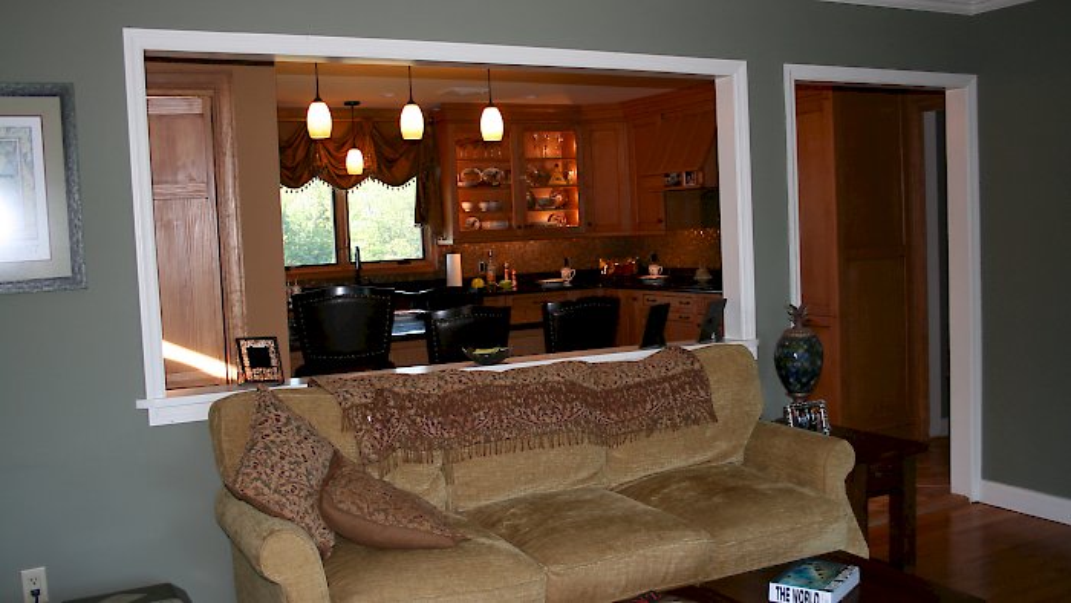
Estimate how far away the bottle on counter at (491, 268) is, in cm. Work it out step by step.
Edges: (491, 249), (491, 287)
Physical span ≈ 35.1 cm
Apparent span = 287 - 249 = 38 px
Focal length ≈ 1030 px
Distance from the camera = focal length · physical span / apparent span = 1030 · 35.1 / 38 = 951.4 cm
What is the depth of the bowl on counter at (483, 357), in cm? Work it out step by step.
Edges: (465, 356), (509, 355)
Physical span ≈ 18.1 cm
Apparent span = √((509 - 465)² + (356 - 355)²) = 44 px
Distance from the camera = focal length · physical span / apparent span = 1030 · 18.1 / 44 = 423.7 cm
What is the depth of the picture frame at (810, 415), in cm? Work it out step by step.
Edges: (783, 417), (829, 417)
Physical span ≈ 20.4 cm
Apparent span = 829 - 783 = 46 px
Distance from the camera = focal length · physical span / apparent span = 1030 · 20.4 / 46 = 456.8 cm
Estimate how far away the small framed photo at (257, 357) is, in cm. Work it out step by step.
Edges: (237, 361), (282, 361)
Physical span ≈ 16.8 cm
Apparent span = 282 - 237 = 45 px
Distance from the camera = focal length · physical span / apparent span = 1030 · 16.8 / 45 = 384.5 cm
